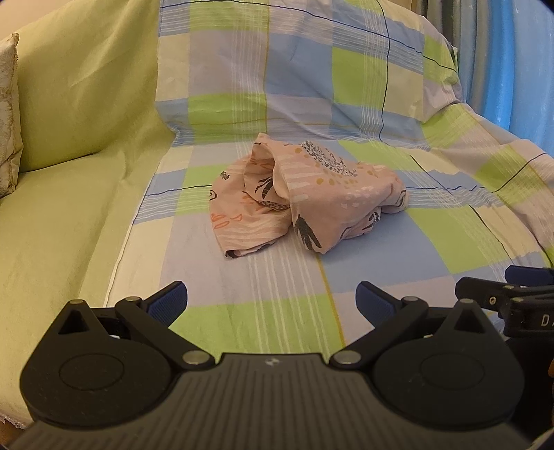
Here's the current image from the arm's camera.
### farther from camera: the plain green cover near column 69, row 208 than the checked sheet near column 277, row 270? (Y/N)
Y

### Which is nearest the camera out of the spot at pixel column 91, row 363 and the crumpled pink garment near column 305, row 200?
Closer: the spot at pixel column 91, row 363

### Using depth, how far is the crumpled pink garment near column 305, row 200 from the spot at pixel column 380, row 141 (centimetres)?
Around 46.7 cm.

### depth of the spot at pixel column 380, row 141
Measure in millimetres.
Looks like 619 mm.

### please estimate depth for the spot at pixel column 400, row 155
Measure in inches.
Roughly 22.7 in.

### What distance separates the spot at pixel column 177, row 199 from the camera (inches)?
Roughly 15.4 in from the viewpoint.

